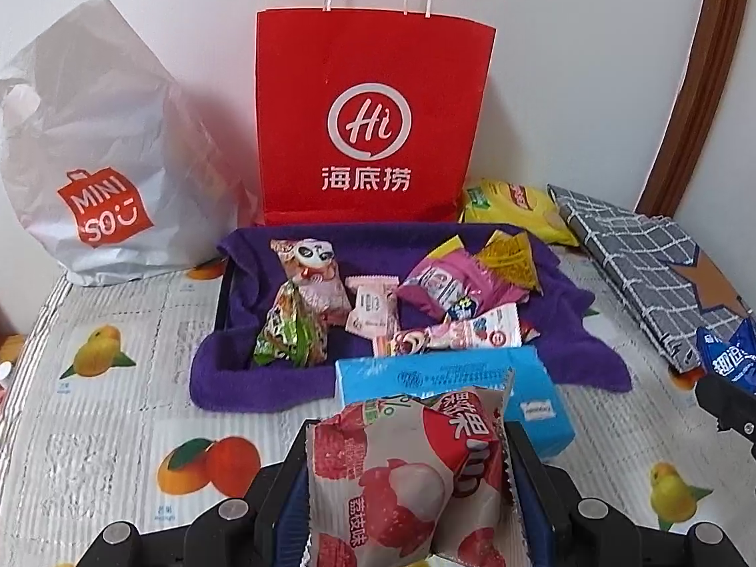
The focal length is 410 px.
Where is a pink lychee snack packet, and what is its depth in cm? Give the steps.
Pixel: (372, 318)
Edges: (354, 308), (397, 308)
Apparent span = 397 - 354 = 43 px
Actual span: about 4.0 cm
Depth = focal length * actual span / apparent span = 410 * 4.0 / 43 = 38.1 cm
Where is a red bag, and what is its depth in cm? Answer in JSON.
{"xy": [369, 102], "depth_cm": 35.5}
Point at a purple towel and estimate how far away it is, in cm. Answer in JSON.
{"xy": [224, 379], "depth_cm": 27.7}
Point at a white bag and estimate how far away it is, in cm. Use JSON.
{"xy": [117, 177], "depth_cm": 28.9}
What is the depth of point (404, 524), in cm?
8.5
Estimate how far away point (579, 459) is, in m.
0.306
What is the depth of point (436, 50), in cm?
32.4
